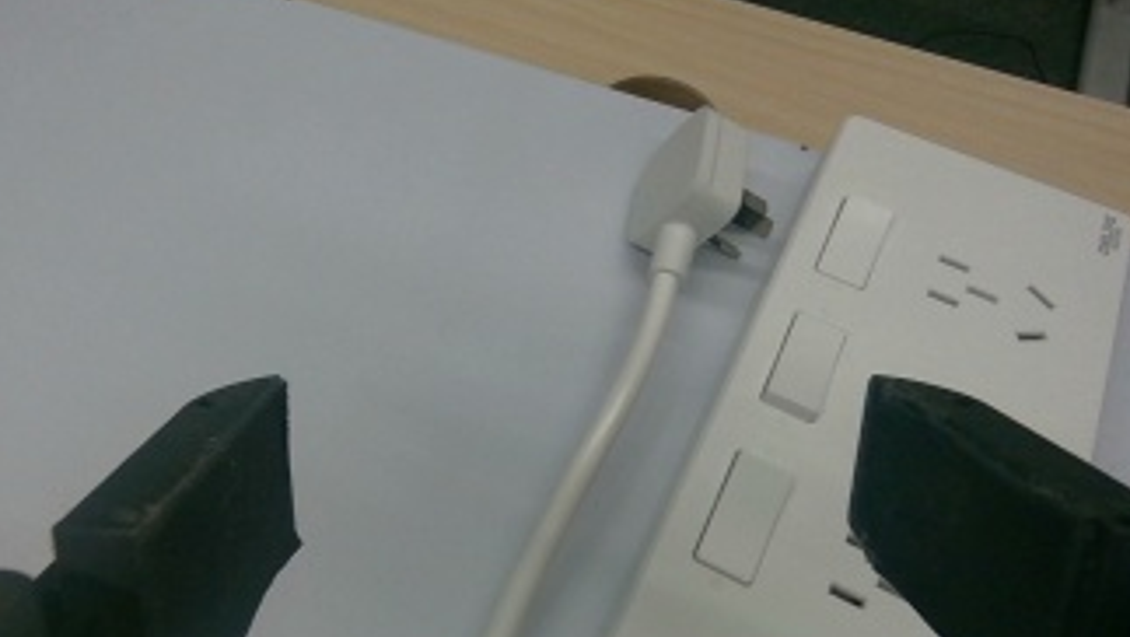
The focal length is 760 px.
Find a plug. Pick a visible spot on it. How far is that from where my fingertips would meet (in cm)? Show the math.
Where the fingertips would meet: pixel (562, 418), depth ≈ 11.2 cm
Plug: pixel (690, 183), depth ≈ 20.8 cm
Forward = object depth − fingertip depth = 20.8 − 11.2 = 9.6 cm
Right of the fingertips ≈ 4.3 cm
Down from the fingertips ≈ -5.8 cm
Total distance = √(forward² + right² + down²) = √(9.6² + 4.3² + (-5.8)²) = 12.0 cm
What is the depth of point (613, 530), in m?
0.196
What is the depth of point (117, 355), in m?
0.218
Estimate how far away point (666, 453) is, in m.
0.206
